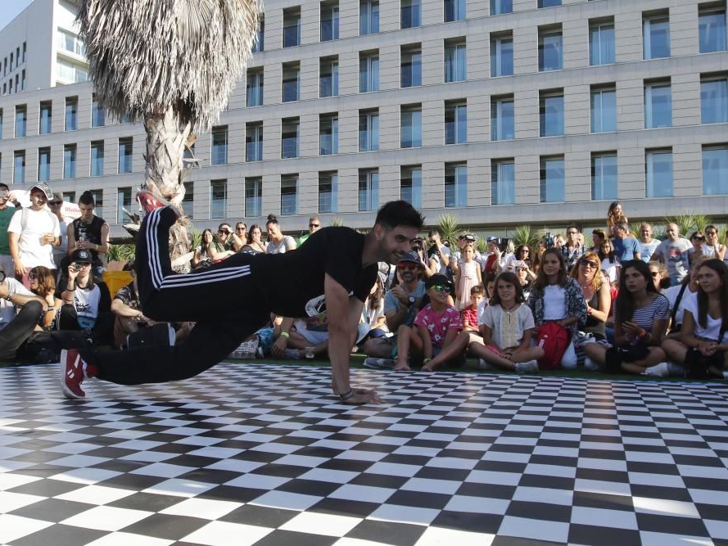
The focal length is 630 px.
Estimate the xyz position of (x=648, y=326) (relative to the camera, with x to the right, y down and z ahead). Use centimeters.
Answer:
(296, 55, 656)

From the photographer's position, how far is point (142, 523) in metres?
2.05

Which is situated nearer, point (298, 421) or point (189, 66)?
point (298, 421)

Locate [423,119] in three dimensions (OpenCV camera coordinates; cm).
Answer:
(240, -615, 2524)

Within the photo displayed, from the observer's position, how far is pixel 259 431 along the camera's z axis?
3519mm

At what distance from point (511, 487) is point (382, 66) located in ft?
83.3

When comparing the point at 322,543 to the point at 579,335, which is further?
the point at 579,335

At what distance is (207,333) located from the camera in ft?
12.9

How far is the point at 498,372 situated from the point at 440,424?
10.3 ft

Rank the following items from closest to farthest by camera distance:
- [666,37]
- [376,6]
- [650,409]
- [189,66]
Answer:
[650,409]
[189,66]
[666,37]
[376,6]

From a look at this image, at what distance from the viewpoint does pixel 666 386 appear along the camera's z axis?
560 centimetres

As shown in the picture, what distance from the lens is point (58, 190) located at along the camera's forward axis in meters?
32.9

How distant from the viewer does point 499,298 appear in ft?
22.8

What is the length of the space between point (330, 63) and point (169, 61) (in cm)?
1877

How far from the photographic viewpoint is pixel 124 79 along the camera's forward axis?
9793 millimetres

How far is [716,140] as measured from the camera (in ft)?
70.2

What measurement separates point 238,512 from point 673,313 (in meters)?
6.10

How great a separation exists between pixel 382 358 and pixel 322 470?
4.52 meters

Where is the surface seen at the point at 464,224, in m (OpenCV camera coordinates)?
(3.89, -1.87, 24.28)

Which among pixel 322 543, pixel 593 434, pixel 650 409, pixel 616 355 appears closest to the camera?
pixel 322 543

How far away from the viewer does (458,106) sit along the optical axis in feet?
81.9

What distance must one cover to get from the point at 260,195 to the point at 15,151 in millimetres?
16455

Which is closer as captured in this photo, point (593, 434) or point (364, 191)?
point (593, 434)
